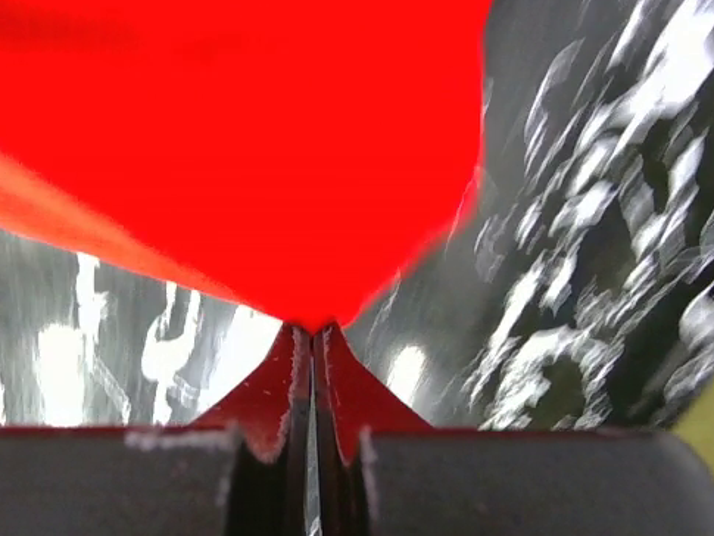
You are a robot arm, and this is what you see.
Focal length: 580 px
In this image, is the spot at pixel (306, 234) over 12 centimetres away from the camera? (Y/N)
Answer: Y
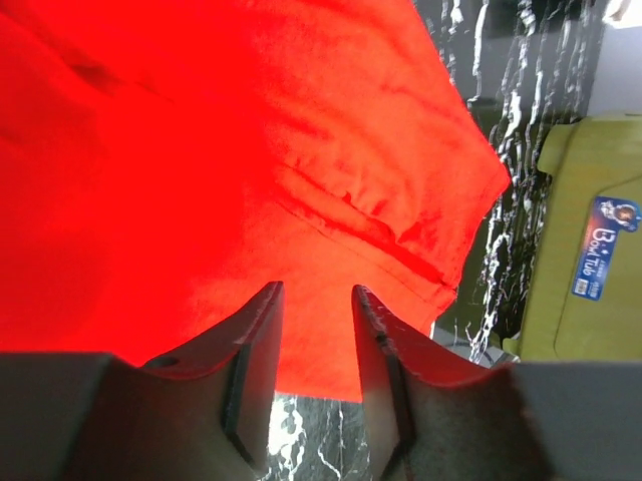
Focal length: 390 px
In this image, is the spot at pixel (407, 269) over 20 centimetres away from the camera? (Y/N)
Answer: Y
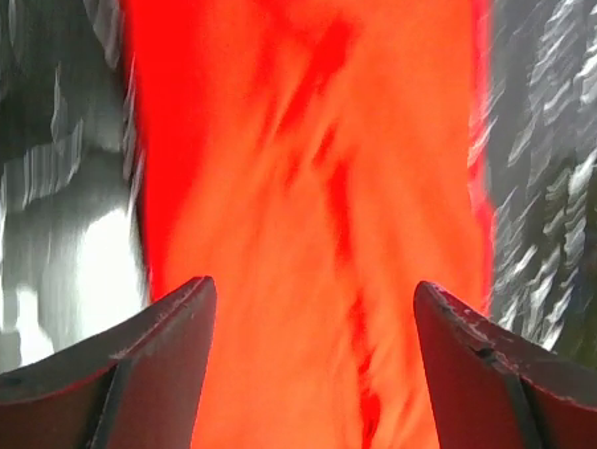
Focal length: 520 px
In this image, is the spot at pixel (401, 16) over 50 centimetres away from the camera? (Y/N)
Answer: N
